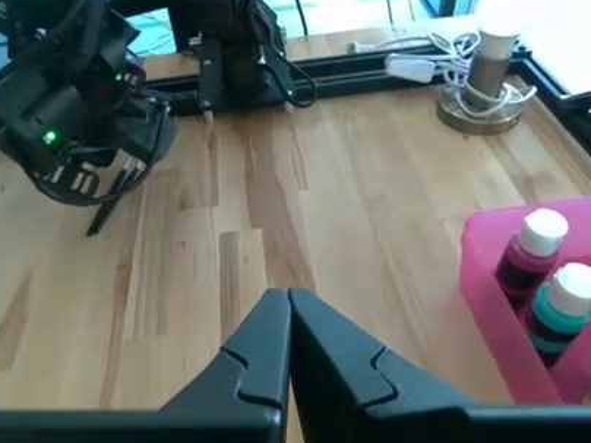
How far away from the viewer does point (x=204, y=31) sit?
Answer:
The distance from the camera to point (x=204, y=31) is 56 cm.
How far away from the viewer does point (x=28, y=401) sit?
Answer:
The distance from the camera to point (x=28, y=401) is 36 cm.
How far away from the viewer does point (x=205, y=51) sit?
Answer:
The distance from the camera to point (x=205, y=51) is 68 cm.
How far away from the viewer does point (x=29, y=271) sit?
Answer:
The distance from the camera to point (x=29, y=271) is 45 cm.
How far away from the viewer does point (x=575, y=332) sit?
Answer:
The distance from the camera to point (x=575, y=332) is 33 cm.
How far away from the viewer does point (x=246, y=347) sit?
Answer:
The distance from the camera to point (x=246, y=347) is 7 cm.
